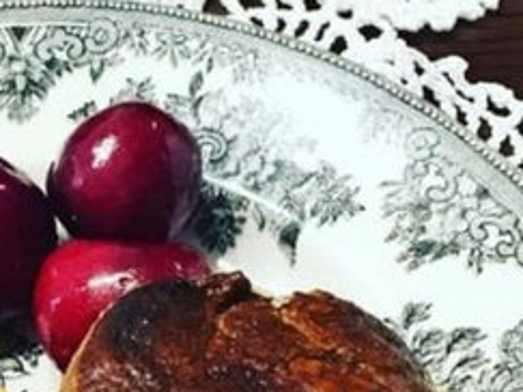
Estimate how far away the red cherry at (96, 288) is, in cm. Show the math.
Edges: (43, 348), (193, 246)
True size ≈ 2.7 cm
Size in the image = √((193 − 43)² + (348 − 246)²) = 181 px
Focal length ≈ 1690 px
Distance = focal length × true size / size in the image = 1690 × 2.7 / 181 = 25.2 cm
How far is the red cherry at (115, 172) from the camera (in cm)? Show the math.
Edges: (48, 174), (201, 174)
True size ≈ 2.4 cm
Size in the image = 201 − 48 = 153 px
Distance = focal length × true size / size in the image = 1690 × 2.4 / 153 = 26.5 cm
